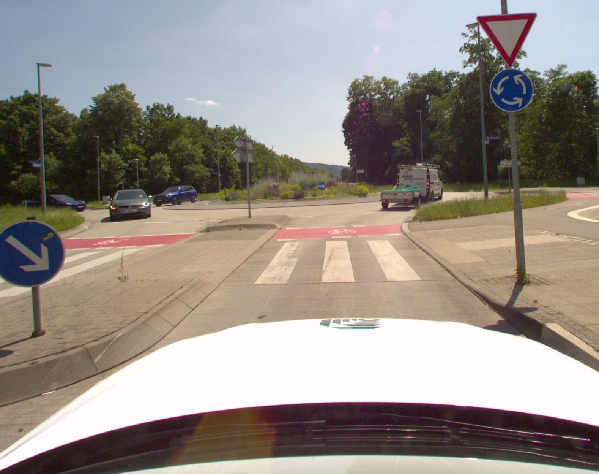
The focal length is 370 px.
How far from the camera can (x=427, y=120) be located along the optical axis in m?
65.9

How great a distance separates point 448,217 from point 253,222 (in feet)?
21.8

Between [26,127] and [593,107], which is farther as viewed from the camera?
[26,127]

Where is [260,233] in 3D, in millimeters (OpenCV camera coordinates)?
(-1046, -137, 10799)

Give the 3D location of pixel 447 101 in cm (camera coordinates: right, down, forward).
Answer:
(2312, -2063, 5265)

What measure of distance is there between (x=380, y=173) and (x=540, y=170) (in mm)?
35151

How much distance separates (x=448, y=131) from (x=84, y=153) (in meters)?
54.4

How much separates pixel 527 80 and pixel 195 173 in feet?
206

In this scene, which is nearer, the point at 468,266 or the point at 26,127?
the point at 468,266

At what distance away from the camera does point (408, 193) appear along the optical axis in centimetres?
1586

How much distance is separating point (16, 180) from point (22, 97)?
565 inches

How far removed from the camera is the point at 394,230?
10.6 meters

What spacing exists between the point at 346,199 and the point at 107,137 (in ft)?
160

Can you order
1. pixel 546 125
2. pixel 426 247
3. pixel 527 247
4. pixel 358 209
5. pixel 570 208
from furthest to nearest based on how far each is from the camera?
1. pixel 546 125
2. pixel 358 209
3. pixel 570 208
4. pixel 426 247
5. pixel 527 247

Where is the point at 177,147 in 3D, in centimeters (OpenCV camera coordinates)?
(-1907, -1422, 5987)

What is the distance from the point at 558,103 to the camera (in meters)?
35.9

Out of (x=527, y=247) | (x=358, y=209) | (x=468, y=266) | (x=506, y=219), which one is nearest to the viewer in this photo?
(x=468, y=266)

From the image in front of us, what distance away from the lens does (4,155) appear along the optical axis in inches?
2190

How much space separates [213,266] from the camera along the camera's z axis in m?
6.91

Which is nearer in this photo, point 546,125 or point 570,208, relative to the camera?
point 570,208

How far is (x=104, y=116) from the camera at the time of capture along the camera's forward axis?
59738 mm

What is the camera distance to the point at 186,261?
24.2ft

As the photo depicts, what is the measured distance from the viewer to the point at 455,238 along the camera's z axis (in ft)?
27.0
